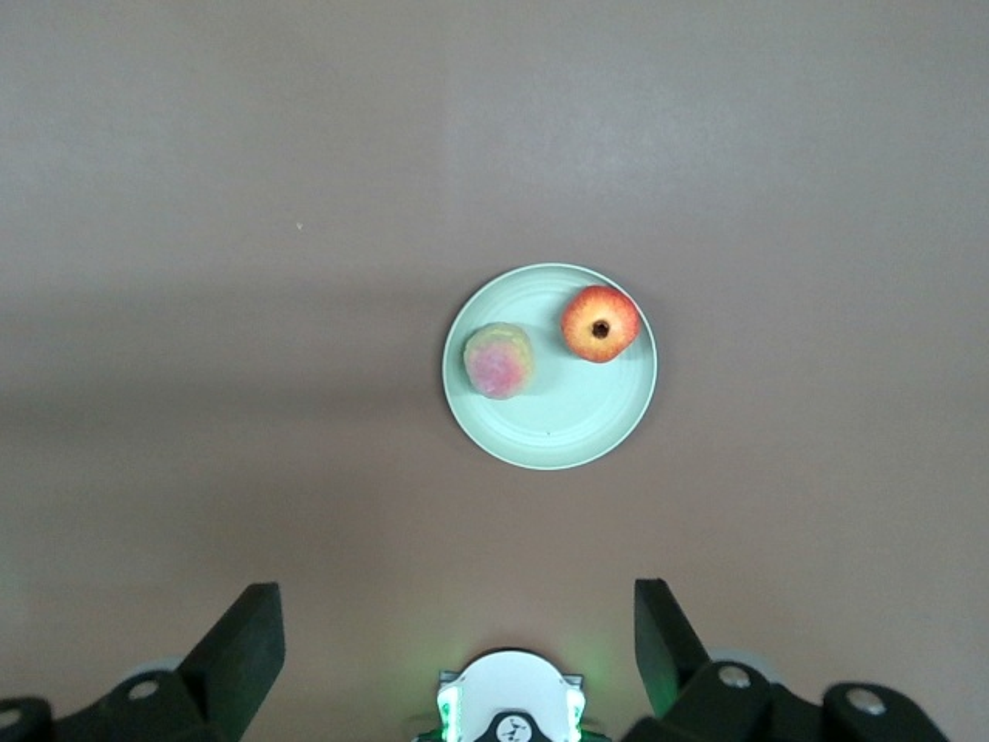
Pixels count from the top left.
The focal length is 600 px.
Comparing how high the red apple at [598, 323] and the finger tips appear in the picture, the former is higher.
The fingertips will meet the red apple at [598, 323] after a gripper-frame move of 11cm to the right, 6cm up and 41cm forward.
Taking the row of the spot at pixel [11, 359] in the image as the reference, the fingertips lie below it.
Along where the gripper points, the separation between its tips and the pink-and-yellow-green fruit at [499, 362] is 42cm.
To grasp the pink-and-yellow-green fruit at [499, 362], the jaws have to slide right.
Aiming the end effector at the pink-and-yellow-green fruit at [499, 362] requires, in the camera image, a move up.
